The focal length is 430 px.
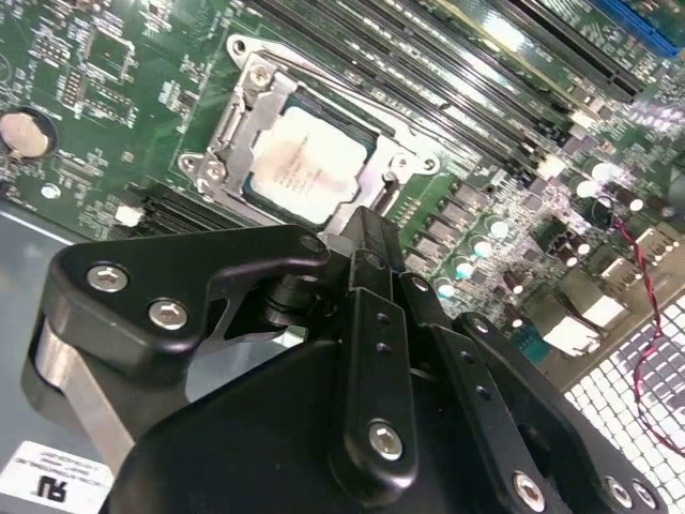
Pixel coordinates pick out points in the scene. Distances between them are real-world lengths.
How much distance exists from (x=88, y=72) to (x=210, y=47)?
0.054 m

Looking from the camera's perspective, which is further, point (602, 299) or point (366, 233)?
point (602, 299)

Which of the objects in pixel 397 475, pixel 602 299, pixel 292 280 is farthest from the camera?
pixel 602 299

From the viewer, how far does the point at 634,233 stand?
0.655ft

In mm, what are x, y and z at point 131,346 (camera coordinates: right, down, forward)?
(-33, 15, 67)

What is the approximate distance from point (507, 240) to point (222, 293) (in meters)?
0.165

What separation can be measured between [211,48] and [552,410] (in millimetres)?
174

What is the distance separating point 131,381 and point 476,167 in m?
0.170

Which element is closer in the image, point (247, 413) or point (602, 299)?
point (247, 413)

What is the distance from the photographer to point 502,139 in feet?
0.611

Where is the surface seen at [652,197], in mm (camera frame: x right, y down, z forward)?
(148, -27, 199)

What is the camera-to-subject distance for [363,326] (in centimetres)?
8.9

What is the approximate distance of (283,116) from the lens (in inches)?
6.99

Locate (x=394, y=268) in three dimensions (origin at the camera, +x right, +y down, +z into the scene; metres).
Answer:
(0.017, 0.005, 0.135)

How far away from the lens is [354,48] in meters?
0.170

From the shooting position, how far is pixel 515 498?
0.207 feet

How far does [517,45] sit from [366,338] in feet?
0.481

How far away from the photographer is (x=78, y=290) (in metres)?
0.067

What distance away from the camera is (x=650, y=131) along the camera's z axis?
0.186 metres

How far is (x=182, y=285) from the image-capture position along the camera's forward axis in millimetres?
79

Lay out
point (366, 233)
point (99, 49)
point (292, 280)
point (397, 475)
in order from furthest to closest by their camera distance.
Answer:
point (99, 49) → point (366, 233) → point (292, 280) → point (397, 475)

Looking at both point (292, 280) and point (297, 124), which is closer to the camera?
point (292, 280)

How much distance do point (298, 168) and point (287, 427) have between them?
5.40 inches
